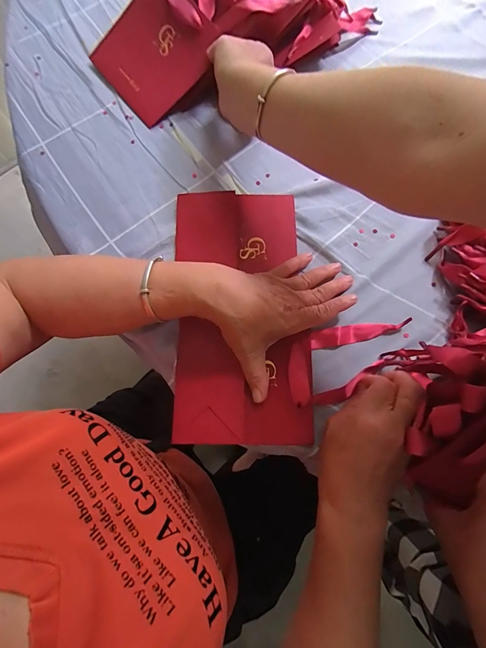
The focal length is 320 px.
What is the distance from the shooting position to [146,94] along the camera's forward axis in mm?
423

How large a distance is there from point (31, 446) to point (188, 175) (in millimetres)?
331

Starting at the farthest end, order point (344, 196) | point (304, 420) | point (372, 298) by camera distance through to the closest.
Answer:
point (344, 196)
point (372, 298)
point (304, 420)

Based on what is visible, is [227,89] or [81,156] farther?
[81,156]

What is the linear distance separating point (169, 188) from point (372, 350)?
1.002ft

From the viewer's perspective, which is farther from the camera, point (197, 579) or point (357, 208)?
point (357, 208)

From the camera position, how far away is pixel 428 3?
0.522 meters

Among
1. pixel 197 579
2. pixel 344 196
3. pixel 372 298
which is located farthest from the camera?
pixel 344 196

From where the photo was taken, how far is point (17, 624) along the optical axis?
0.169m

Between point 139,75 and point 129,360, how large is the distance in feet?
3.213

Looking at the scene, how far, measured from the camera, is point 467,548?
250mm

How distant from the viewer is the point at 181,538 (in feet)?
0.855

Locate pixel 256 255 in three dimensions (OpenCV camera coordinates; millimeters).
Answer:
(15, -80, 369)

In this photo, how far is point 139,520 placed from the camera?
0.832 feet

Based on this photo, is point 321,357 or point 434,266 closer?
point 321,357

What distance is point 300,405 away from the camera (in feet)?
1.044

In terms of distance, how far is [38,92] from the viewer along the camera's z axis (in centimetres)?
42.7

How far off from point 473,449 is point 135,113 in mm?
519

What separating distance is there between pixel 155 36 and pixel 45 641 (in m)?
0.597

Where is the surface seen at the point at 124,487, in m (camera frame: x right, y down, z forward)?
(-0.097, 0.134, 0.261)

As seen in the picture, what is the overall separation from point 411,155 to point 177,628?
352 millimetres

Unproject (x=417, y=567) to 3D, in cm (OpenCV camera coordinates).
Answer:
(27.6, 38.5, 50.4)

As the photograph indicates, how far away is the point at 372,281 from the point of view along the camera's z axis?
0.365 m
